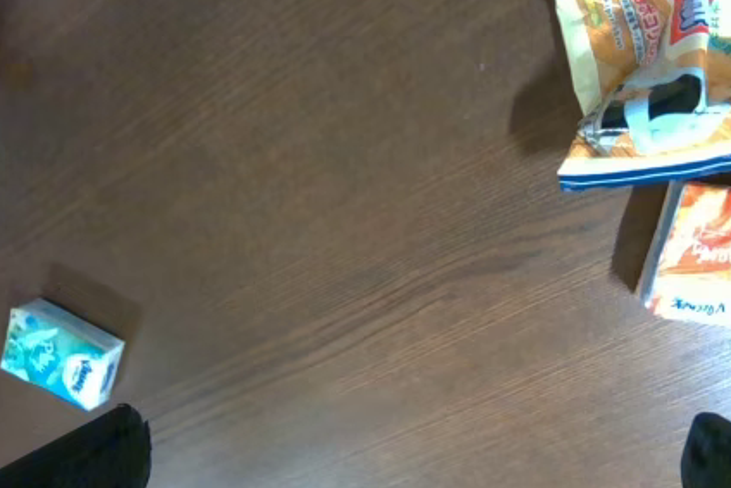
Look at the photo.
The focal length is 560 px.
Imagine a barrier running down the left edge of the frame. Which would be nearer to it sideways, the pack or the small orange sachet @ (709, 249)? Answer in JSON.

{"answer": "the pack"}

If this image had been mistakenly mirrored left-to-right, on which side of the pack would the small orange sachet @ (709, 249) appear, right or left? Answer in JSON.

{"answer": "left"}

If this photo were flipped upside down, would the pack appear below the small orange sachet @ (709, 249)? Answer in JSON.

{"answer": "no"}

